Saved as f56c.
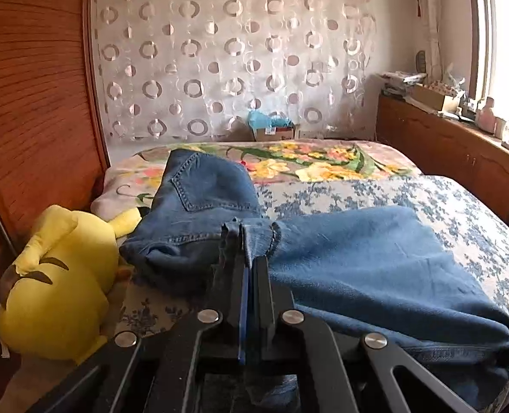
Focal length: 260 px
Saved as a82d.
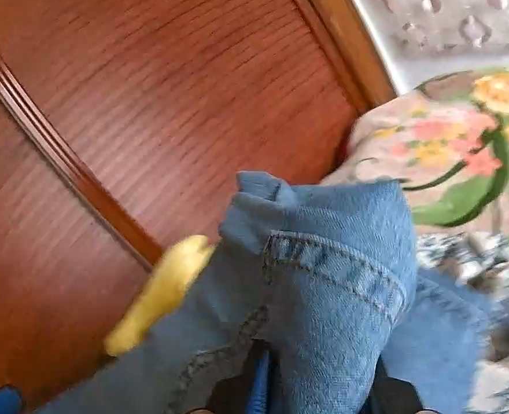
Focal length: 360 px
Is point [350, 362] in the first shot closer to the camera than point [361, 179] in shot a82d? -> yes
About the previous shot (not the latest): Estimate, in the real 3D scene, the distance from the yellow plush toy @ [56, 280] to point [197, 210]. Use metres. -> 0.276 m
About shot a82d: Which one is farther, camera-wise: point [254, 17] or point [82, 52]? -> point [254, 17]
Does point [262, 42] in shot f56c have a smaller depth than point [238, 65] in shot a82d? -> no
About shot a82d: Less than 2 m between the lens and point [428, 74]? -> yes
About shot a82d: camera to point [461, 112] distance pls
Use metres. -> 0.650 m
